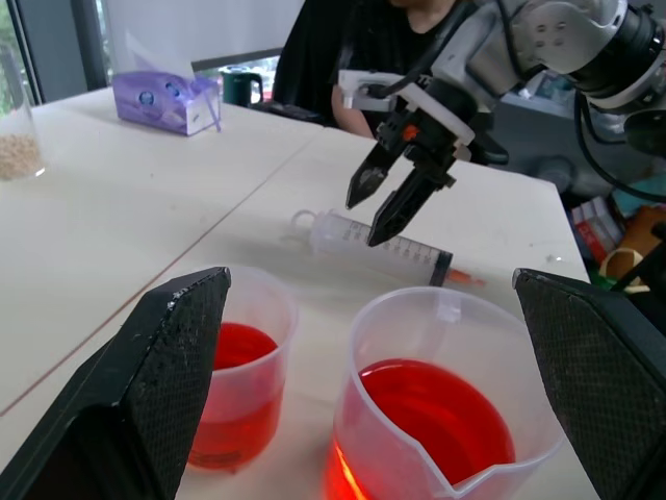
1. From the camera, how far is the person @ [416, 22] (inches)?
The person @ [416, 22] sits about 35.5 inches away.
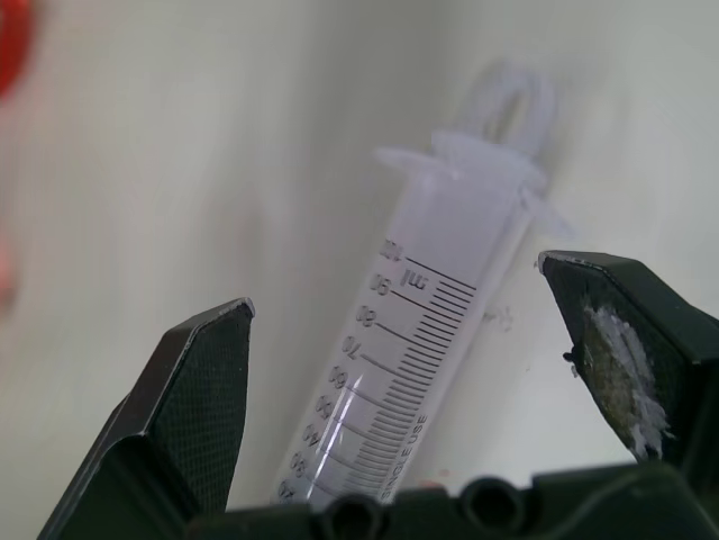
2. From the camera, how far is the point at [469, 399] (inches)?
The point at [469, 399] sits about 5.3 inches away.
